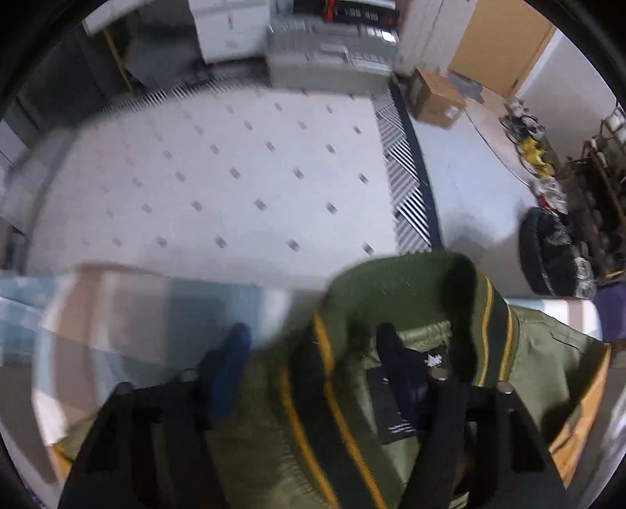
Input: Need the closer of the spot at pixel <205, 405> and the spot at pixel <106, 311> to the camera. Tell me briefly.
Output: Should be the spot at pixel <205, 405>.
Input: Distance from camera to the spot at pixel <185, 302>: does it exceed 5cm? Reply YES or NO.
Output: YES.
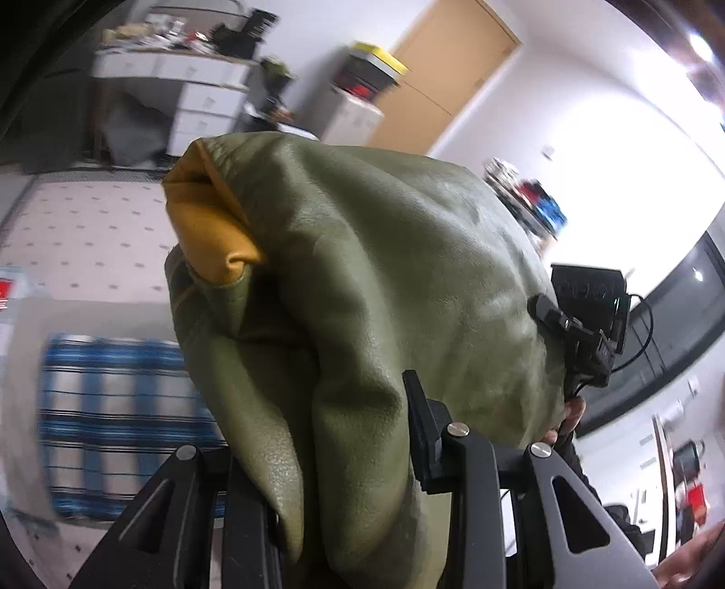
Input: Need the closer of the spot at pixel <507, 119> and the spot at pixel <303, 216> to the camera. Tell me briefly.
Output: Should be the spot at pixel <303, 216>.
Input: Distance from camera to the spot at pixel <238, 167>: does it exceed 5cm? Reply YES or NO.
Output: YES.
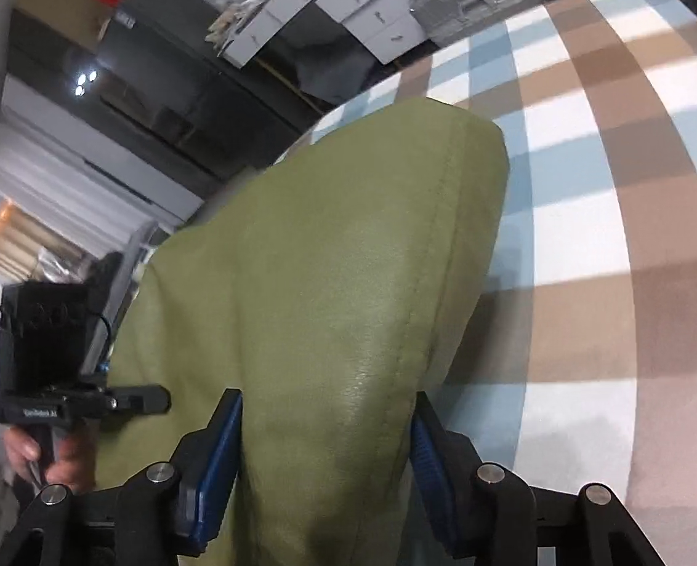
Input: Need the closer of the spot at pixel <427, 191> and the spot at pixel <66, 314> to the camera. Tell me briefly.
Output: Should be the spot at pixel <427, 191>.
Input: Distance from camera to the spot at pixel <560, 257>: does it exceed 10cm? Reply YES or NO.
Output: YES.
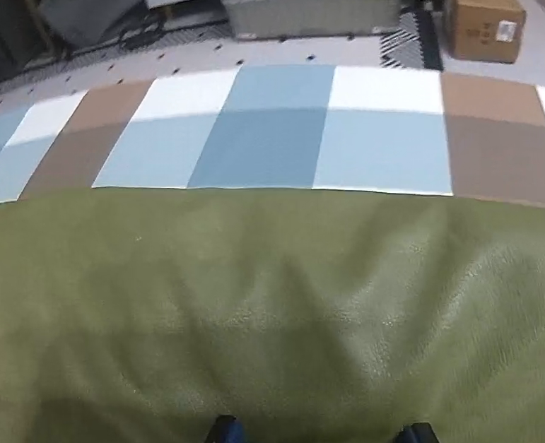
Input: Need the closer of the spot at pixel <508, 30> and the spot at pixel <372, 128> to the camera. Tell me briefly.
Output: Should be the spot at pixel <372, 128>.
Input: Distance from camera to the spot at pixel <82, 150>: does it exceed 35cm? Reply YES or NO.
Output: NO.
